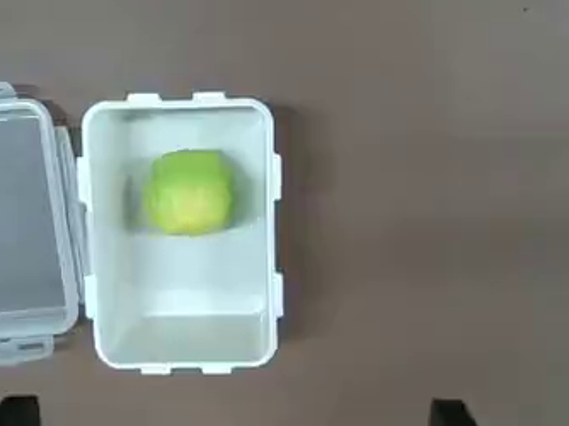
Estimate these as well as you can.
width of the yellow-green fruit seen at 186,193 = 7.7 cm
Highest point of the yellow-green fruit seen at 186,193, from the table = 9.9 cm
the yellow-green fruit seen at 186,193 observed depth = 52.8 cm
